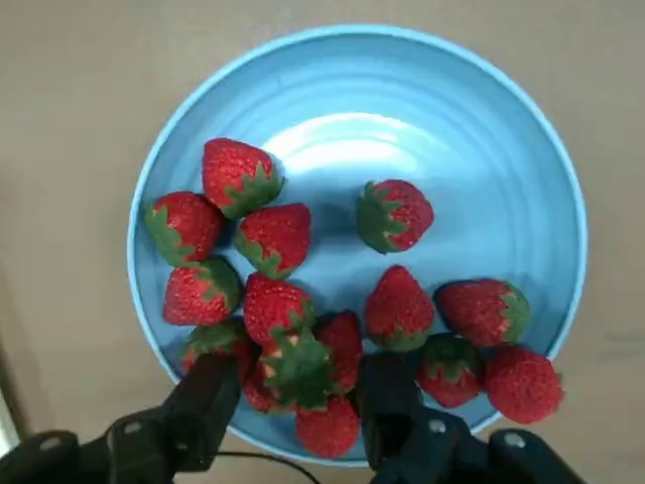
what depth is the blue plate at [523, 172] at 170 millimeters
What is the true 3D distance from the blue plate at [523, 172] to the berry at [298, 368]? 127 millimeters
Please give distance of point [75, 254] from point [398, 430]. 179 millimeters
